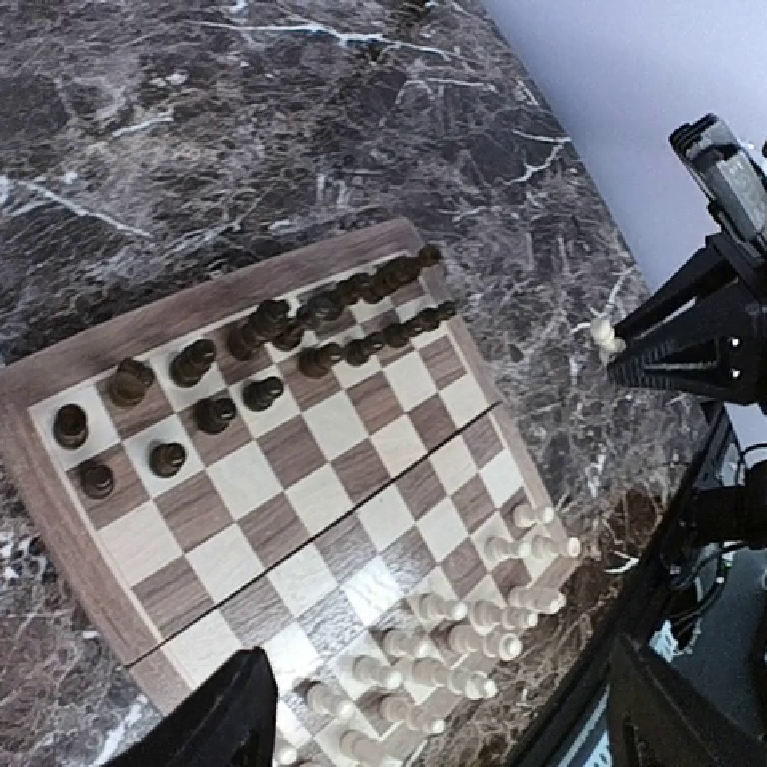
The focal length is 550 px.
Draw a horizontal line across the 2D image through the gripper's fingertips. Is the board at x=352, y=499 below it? nope
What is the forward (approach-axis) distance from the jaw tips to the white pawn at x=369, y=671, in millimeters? 118 millimeters
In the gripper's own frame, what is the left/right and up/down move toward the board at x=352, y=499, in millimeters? 45 millimeters left, 87 millimeters down
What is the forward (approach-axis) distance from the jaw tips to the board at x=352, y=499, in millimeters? 179 millimeters
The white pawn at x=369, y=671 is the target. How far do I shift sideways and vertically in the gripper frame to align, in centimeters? 3.5 centimeters left, 16.0 centimeters down
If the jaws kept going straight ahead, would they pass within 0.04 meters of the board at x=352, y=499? nope
